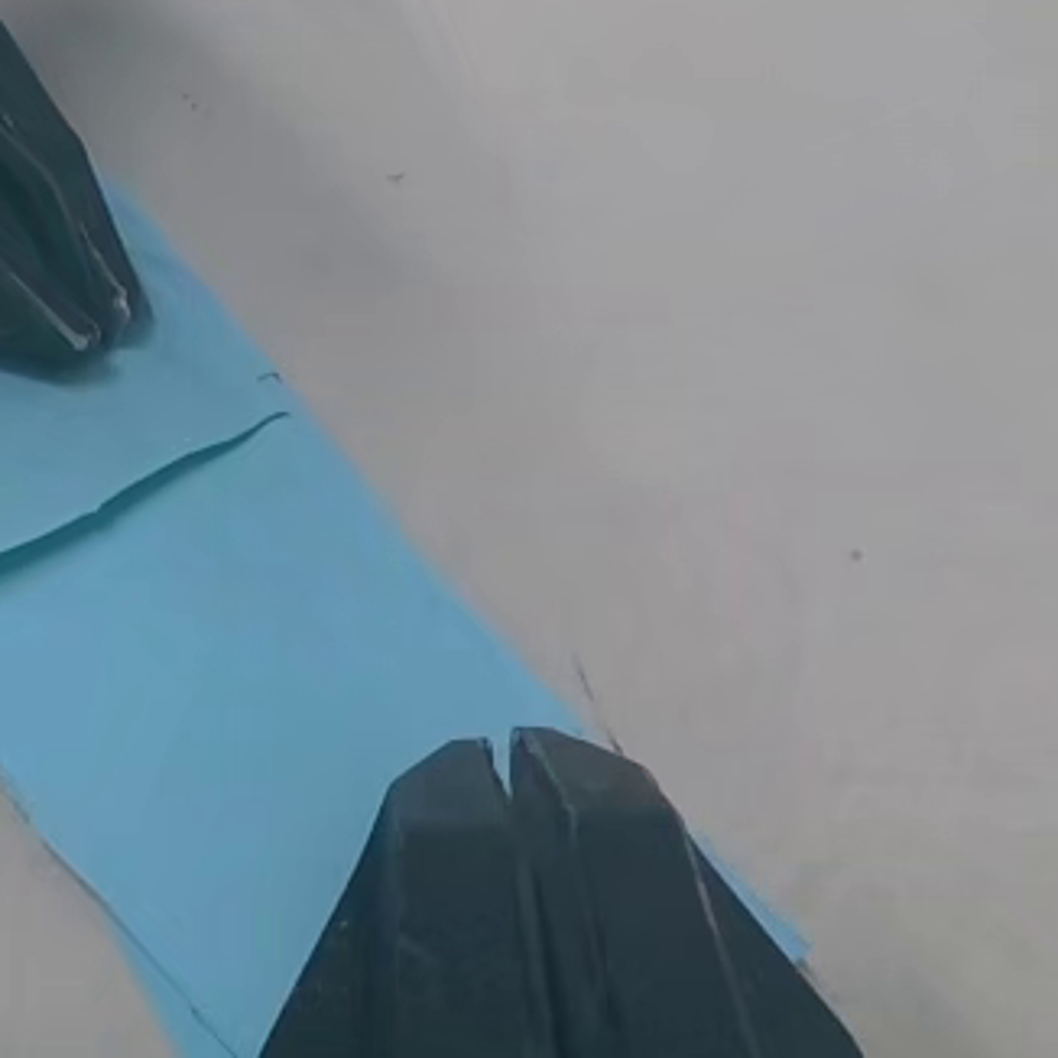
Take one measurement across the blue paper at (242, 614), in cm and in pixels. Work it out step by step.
Actual size ≈ 4.0 cm
Edges: (19, 806), (374, 502)
Size in pixels = √((374 - 19)² + (806 - 502)²) = 467 px
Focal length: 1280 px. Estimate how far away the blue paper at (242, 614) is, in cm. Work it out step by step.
Depth = focal length × actual size / size in pixels = 1280 × 4.0 / 467 = 11.0 cm
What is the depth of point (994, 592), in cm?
11.4
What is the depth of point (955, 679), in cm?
10.9
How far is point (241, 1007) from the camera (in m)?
0.091
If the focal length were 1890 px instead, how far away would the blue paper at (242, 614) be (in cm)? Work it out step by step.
Depth = focal length × actual size / size in pixels = 1890 × 4.0 / 467 = 16.2 cm
